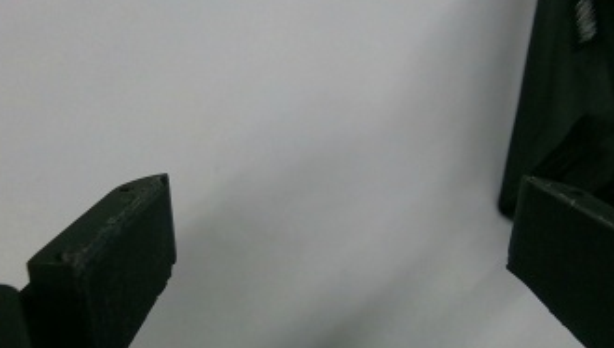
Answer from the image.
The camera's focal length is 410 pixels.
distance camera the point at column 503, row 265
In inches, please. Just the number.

6.4

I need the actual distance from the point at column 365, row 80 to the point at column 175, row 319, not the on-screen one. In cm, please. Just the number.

13.7

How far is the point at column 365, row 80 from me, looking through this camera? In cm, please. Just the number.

20.1

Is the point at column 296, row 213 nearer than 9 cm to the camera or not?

no

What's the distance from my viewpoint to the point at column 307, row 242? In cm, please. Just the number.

16.3

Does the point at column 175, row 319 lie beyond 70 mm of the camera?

yes

